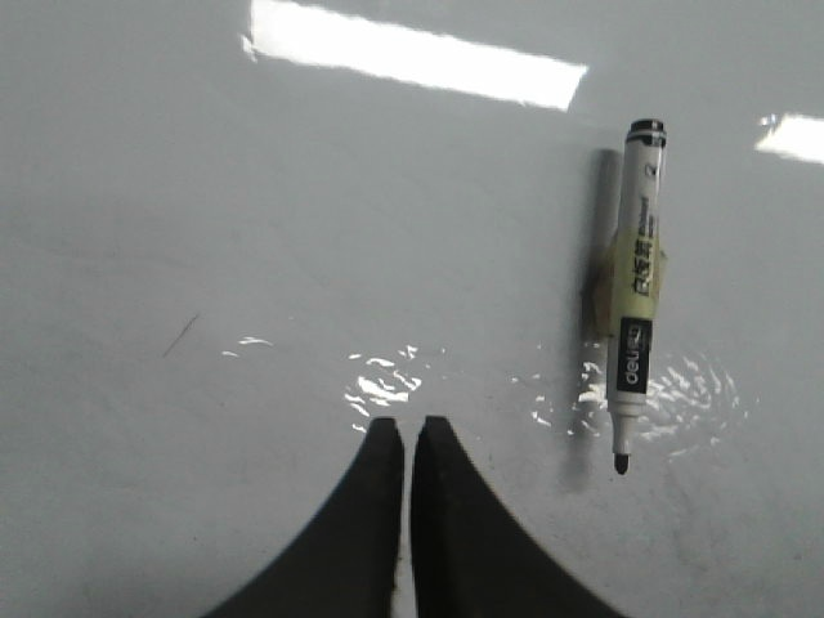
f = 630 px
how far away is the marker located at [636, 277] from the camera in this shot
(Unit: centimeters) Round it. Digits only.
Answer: 24
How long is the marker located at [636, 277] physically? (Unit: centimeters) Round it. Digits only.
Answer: 14
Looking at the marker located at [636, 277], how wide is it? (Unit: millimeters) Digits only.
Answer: 16
